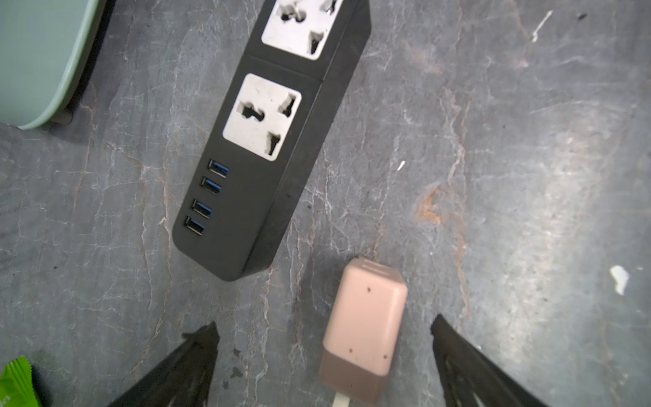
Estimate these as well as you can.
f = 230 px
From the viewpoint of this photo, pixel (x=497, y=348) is 11.0 cm away.
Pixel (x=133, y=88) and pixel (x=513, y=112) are 25.5 cm apart.
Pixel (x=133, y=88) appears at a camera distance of 17.7 cm.
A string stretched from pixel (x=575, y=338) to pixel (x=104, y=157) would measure 31.2 cm.
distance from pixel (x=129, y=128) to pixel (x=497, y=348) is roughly 27.2 cm
